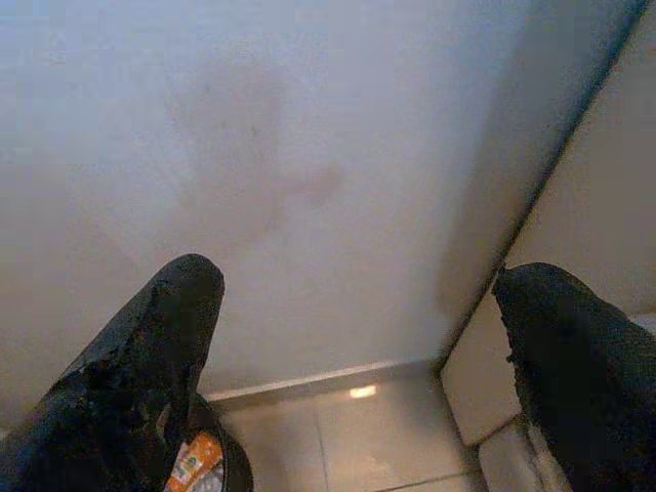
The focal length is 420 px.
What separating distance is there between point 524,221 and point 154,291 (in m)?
0.467

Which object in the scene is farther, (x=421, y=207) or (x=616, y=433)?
(x=421, y=207)

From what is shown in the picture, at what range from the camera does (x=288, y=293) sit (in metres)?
0.504

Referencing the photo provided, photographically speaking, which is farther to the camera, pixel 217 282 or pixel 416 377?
pixel 416 377

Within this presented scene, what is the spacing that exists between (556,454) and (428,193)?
1.090 feet

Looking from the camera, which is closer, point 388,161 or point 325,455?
point 388,161

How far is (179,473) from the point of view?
0.725m

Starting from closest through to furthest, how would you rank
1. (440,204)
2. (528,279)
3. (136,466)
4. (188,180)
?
1. (136,466)
2. (528,279)
3. (188,180)
4. (440,204)

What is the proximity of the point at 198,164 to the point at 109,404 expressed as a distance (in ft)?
0.920

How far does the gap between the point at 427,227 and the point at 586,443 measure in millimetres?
380

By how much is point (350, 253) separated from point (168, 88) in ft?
0.833

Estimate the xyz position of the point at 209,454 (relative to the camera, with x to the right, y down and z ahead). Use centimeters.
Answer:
(-21.4, 38.5, 74.7)

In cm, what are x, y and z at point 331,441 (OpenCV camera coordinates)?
(0.6, 37.4, 77.4)

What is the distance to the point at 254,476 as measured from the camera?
2.427 ft

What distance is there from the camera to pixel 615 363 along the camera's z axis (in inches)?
2.53

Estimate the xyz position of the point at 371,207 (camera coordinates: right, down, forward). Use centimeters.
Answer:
(4.1, -3.2, 39.7)

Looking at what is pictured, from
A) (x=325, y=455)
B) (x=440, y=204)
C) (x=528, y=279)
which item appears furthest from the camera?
(x=325, y=455)

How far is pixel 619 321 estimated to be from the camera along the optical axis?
0.235 feet

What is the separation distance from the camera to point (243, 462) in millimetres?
717

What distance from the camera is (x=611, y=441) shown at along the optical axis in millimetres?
65

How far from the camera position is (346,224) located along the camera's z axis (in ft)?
1.353

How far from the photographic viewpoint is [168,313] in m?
0.075

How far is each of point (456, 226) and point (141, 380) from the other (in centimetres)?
42.3
